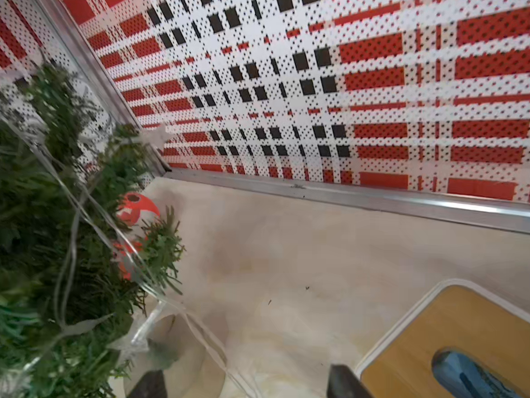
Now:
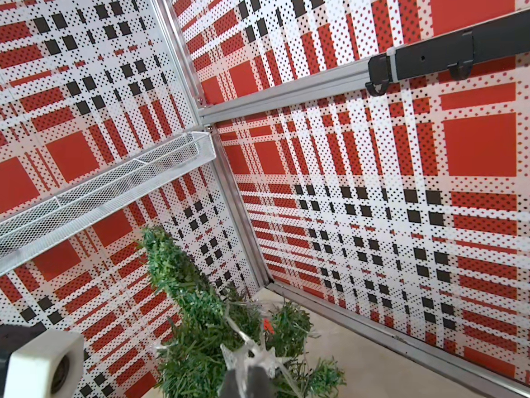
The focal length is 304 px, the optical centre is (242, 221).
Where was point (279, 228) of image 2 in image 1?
[154, 92]
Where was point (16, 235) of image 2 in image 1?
out of view
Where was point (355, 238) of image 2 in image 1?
[232, 70]
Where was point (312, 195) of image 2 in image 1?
[170, 19]
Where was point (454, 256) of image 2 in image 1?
[336, 46]
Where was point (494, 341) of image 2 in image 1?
[387, 153]
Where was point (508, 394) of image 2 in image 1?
[401, 204]
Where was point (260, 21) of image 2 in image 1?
out of view
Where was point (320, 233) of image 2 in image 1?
[195, 79]
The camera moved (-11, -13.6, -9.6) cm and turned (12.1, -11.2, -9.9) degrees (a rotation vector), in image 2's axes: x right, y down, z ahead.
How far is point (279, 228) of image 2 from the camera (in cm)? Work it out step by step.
In image 1: (154, 92)
Lens distortion: small, but non-square pixels can throw off triangulation
Depth by eye ≈ 74.7 cm
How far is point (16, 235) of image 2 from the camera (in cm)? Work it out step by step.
In image 1: out of view, so can't triangulate
Depth by eye ≈ 51.8 cm
